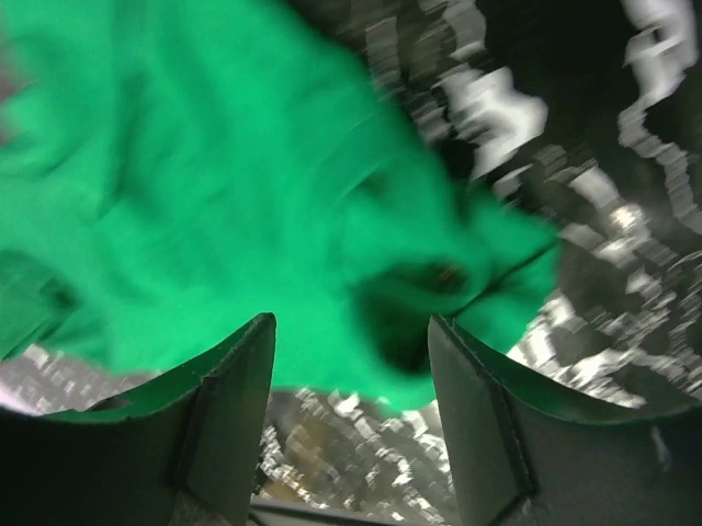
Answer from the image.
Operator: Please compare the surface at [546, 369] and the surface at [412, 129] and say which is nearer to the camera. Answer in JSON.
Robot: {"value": "surface at [412, 129]"}
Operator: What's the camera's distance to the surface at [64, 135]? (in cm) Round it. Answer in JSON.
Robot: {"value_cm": 25}
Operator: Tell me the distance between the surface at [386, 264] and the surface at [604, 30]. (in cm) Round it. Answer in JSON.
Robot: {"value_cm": 12}
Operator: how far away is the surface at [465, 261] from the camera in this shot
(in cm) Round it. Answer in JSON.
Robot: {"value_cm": 19}
